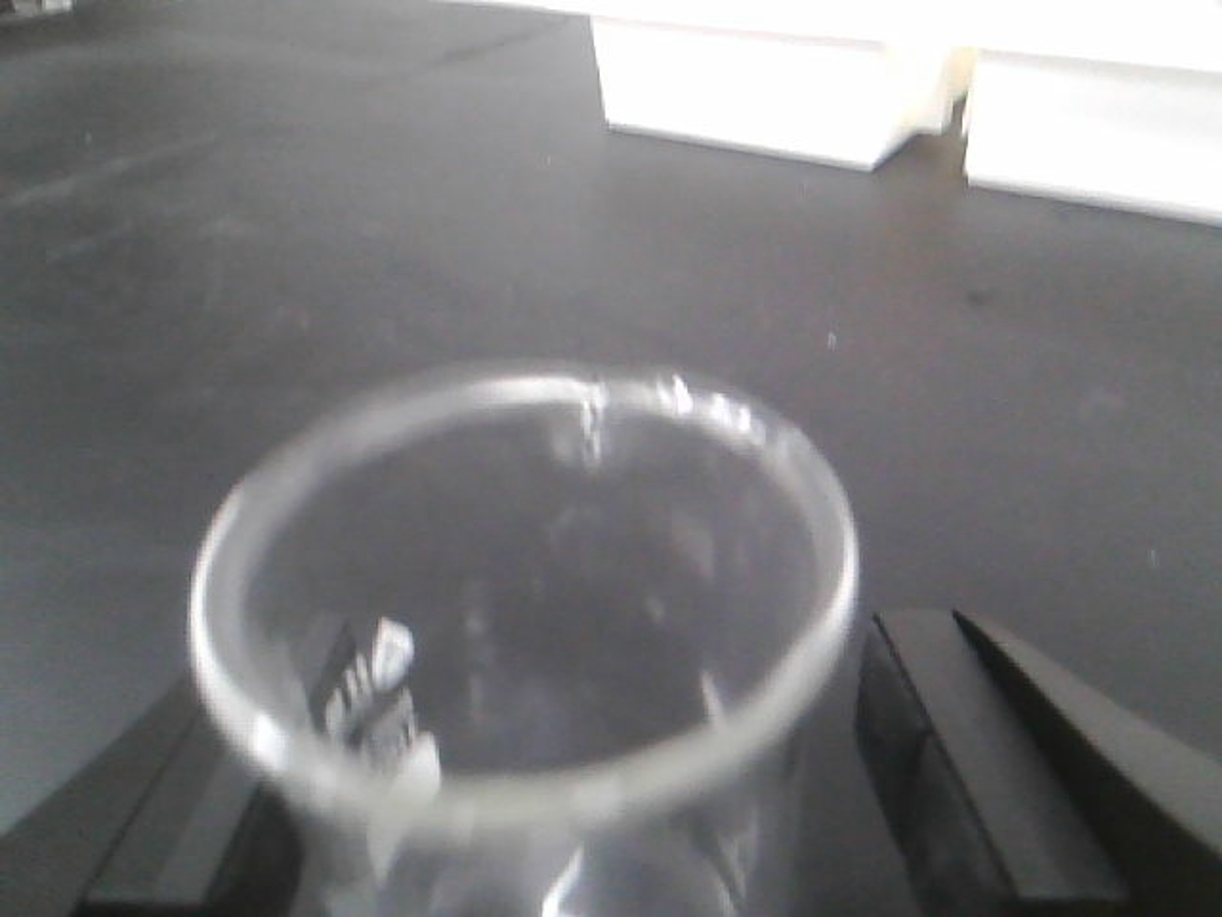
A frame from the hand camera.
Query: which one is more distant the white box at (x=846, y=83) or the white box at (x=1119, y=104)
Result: white box at (x=846, y=83)
